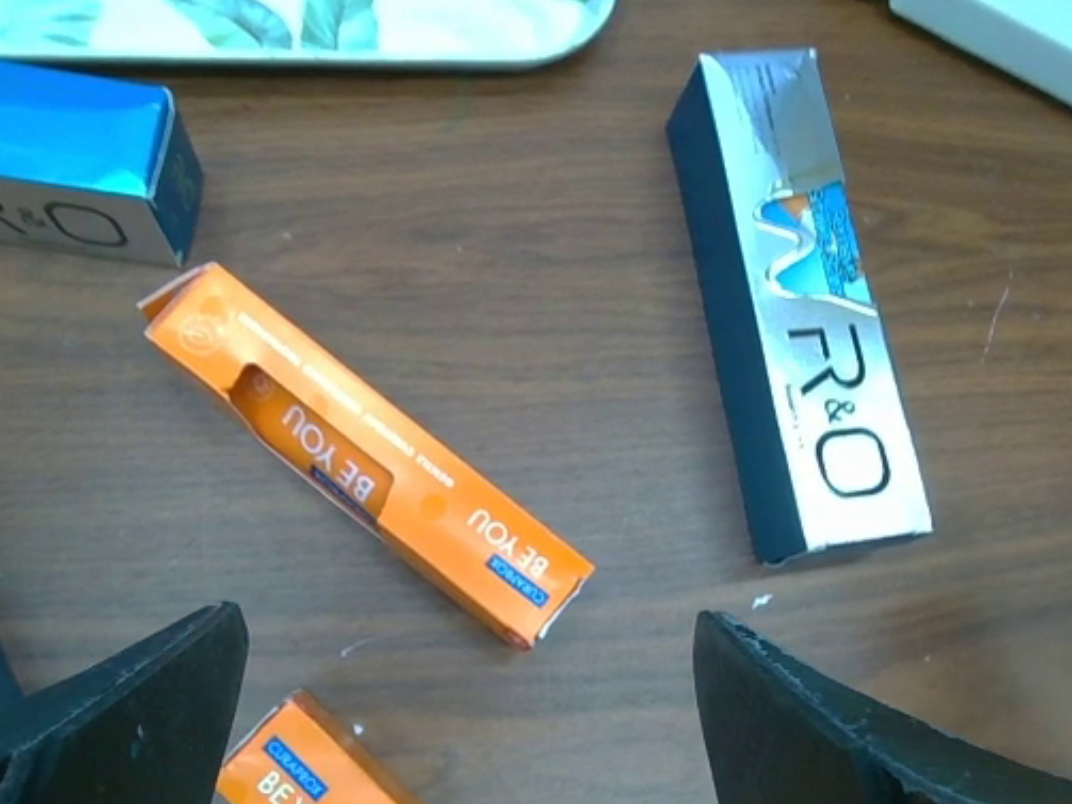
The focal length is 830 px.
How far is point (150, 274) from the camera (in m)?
0.303
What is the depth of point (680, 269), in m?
0.329
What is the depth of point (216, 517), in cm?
28.8
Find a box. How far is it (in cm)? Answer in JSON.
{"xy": [301, 402], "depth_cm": 26.6}
